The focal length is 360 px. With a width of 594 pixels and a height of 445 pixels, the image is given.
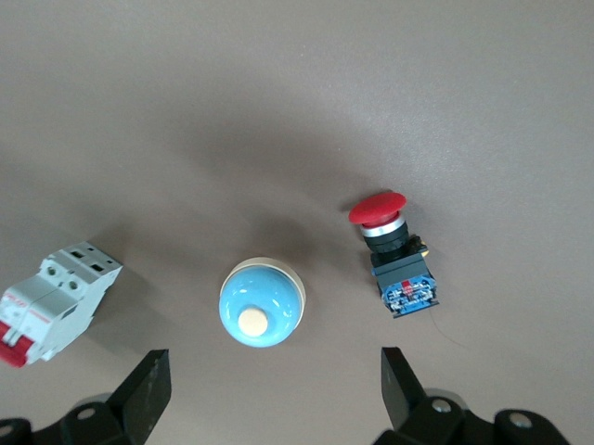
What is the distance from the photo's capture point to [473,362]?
10.63 inches

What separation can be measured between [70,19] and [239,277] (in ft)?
0.691

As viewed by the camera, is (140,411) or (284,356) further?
(284,356)

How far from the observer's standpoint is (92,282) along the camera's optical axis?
0.247 m

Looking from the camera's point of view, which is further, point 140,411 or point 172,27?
point 172,27

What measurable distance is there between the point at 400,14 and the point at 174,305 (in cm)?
26.2

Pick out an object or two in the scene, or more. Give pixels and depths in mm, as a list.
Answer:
- white circuit breaker [52,302]: 234 mm
- red pushbutton [393,250]: 231 mm

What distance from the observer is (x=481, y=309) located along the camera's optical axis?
260 millimetres

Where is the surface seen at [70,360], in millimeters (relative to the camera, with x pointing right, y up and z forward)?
(-200, -119, 310)

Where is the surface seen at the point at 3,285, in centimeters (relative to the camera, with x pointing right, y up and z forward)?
(-24.9, -5.2, 29.9)

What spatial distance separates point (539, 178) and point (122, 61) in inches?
11.50

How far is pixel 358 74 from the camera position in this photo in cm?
23.1

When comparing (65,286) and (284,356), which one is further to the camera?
(284,356)

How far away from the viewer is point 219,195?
0.261 m

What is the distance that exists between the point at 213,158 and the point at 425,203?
0.498ft

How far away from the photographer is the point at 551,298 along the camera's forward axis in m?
0.252

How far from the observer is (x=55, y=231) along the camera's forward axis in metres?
0.282

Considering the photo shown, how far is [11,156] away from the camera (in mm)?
270
